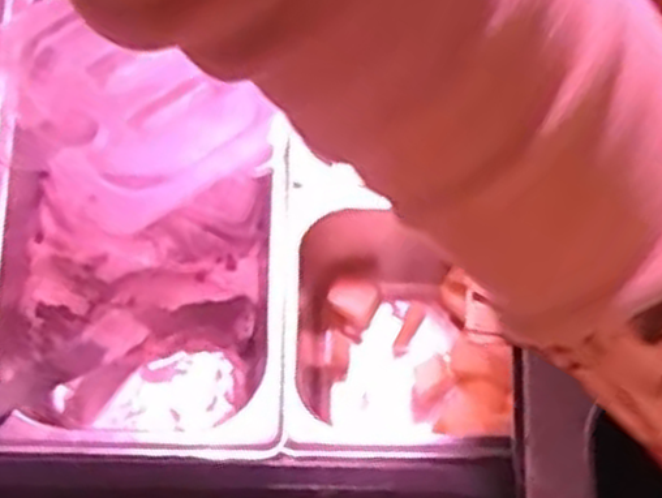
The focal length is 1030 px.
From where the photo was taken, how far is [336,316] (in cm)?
69.0

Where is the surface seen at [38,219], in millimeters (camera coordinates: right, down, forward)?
(-190, -18, 680)

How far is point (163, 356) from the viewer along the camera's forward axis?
2.270 ft

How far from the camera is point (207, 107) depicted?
644 millimetres

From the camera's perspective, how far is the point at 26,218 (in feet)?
2.223

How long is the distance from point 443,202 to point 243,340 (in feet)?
1.323

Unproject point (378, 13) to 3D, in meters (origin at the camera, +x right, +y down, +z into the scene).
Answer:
(0.011, -0.055, 0.252)

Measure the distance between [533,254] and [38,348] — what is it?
44.9cm

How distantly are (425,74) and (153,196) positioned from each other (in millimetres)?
378

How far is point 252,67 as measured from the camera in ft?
0.914

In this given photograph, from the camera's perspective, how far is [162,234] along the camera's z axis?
2.198ft

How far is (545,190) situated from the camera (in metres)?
0.286

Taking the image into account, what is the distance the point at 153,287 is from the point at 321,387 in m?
0.130

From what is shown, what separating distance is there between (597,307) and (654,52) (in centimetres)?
6.8

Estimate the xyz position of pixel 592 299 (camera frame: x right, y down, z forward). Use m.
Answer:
(0.072, 0.014, 0.287)

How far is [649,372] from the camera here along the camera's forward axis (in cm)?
29.1

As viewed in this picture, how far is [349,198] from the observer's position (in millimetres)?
635

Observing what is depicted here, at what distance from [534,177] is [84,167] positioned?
38.9 cm
